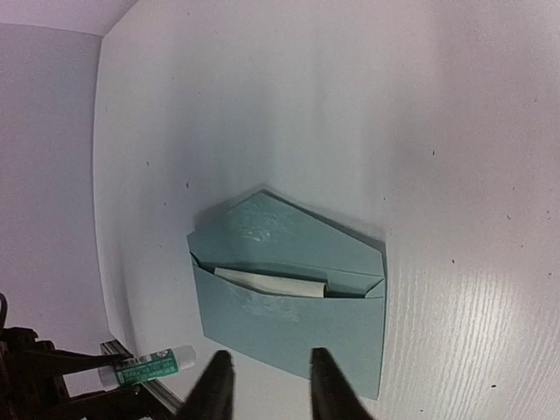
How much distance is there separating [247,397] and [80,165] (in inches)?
22.33

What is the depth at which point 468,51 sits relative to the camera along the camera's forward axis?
144 mm

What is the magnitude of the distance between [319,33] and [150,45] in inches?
12.11

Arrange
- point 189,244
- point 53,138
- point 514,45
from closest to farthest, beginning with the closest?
point 514,45 → point 189,244 → point 53,138

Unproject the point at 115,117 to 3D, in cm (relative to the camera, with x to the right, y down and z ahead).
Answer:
(-29.0, -17.0, 48.0)

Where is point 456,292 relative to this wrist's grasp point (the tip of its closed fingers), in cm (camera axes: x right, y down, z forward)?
(11.8, 0.1, 7.1)

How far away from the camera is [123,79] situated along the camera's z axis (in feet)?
1.488

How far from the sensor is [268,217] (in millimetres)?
260

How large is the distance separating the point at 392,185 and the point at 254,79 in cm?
15.8

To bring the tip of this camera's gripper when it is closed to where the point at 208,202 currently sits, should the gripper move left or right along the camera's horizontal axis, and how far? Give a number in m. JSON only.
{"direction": "left", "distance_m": 0.068}

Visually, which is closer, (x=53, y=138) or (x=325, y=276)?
(x=325, y=276)

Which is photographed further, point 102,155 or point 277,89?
point 102,155

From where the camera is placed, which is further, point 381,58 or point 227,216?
point 227,216

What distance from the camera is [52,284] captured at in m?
0.520

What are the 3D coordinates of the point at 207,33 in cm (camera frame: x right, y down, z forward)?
(-7.5, -20.2, 29.8)

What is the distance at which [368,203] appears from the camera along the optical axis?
7.94 inches

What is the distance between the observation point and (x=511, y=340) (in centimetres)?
13.9

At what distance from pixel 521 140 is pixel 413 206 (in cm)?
8.4

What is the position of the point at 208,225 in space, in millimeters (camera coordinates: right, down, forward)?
(-70, 16, 317)

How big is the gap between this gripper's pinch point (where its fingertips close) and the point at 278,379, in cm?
21.4

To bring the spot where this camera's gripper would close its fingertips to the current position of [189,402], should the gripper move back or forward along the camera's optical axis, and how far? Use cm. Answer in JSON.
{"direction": "back", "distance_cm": 3.0}

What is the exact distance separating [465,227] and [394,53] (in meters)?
0.124

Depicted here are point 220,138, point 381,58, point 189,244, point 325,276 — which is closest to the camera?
point 381,58

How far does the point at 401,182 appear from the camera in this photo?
18.5 centimetres

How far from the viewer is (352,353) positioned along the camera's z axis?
217mm

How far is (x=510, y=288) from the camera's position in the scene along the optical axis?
141 mm

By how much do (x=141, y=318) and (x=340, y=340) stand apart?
0.389 metres
